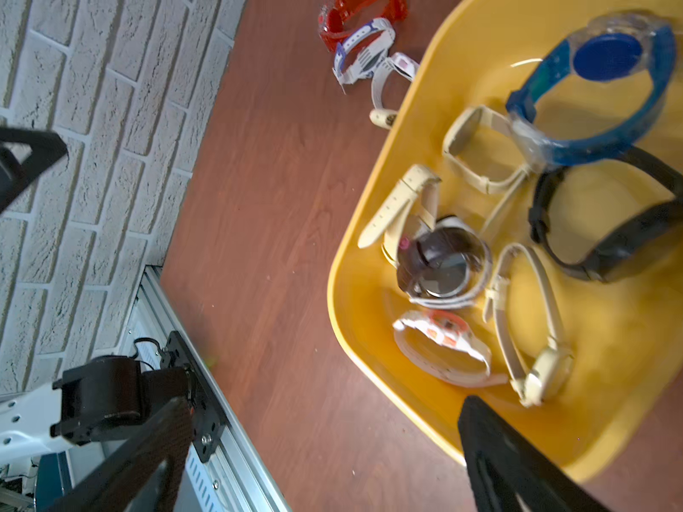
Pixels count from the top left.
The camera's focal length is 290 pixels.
<question>what is distance of the spot at (271, 262) to the camera
I need it in cm. Just the number.</question>
<answer>36.0</answer>
<question>So how far away from us is the spot at (502, 195) in this picture? I need it in cm. Just the number.</question>
<answer>20.8</answer>
<question>Estimate how far from the lens the spot at (392, 248) is. I need it in cm. Just the number.</question>
<answer>20.8</answer>
<question>quick q: the spot at (84, 266) farther from cam than the spot at (369, 403)? Return a boolean.</question>
<answer>True</answer>
<question>In this picture, how far from the camera is the spot at (299, 50)? I need it in cm. Just the number.</question>
<answer>37.7</answer>
<question>How far apart are the spot at (392, 248) and the spot at (299, 50) in real space, point to point? I need it in cm. Just the number.</question>
<answer>31.5</answer>
<question>Tell me if the spot at (41, 109) is nearer to the camera than 20 centimeters. Return a boolean.</question>
<answer>False</answer>
